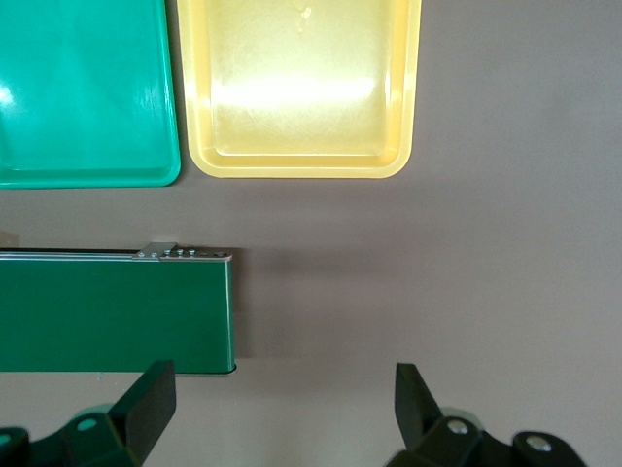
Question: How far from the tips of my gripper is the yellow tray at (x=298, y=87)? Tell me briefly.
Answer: The fingertips are 0.38 m from the yellow tray.

